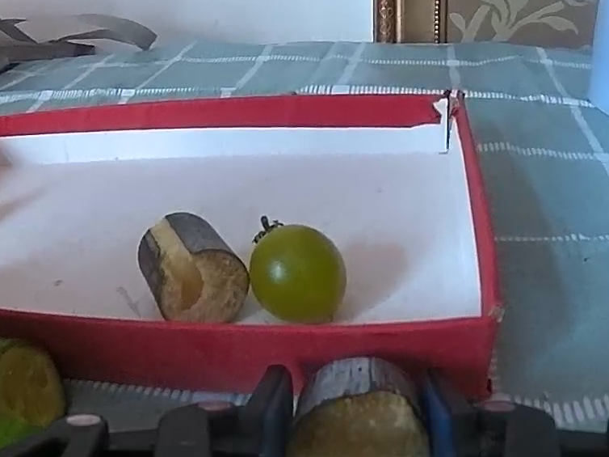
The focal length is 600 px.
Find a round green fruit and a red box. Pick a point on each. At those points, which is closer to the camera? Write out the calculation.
Round green fruit: at (296, 266), depth ≈ 20.6 cm
Red box: at (62, 193), depth ≈ 31.6 cm
Depths: 20.6 < 31.6
Closer: round green fruit
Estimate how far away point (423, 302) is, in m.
0.227
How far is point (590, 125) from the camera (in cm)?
40.5
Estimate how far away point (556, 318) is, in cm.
22.3
